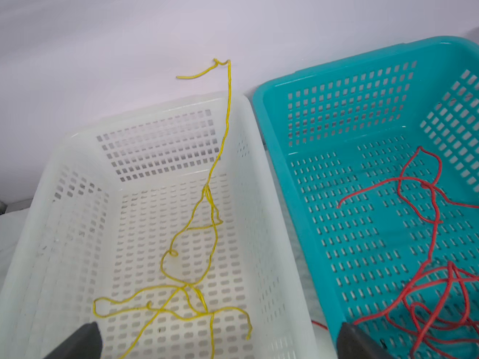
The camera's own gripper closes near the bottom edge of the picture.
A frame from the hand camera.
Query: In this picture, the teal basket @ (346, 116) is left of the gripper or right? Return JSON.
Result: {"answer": "right"}
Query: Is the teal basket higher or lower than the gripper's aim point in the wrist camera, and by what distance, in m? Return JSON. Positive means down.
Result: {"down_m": -0.032}
